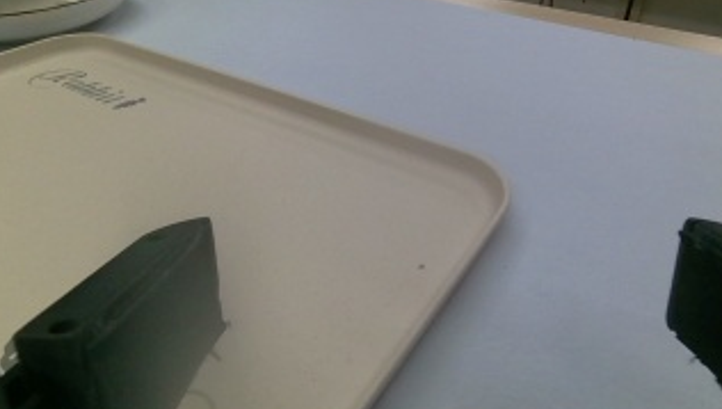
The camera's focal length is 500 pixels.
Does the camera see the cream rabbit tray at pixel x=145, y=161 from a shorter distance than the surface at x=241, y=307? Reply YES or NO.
NO

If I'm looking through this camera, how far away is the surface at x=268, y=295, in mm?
198 mm

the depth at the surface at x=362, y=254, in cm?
21.2 cm

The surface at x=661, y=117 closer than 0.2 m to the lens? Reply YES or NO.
NO

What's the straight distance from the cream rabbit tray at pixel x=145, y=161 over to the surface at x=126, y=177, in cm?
1.5 cm

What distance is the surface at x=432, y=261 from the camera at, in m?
0.205 m

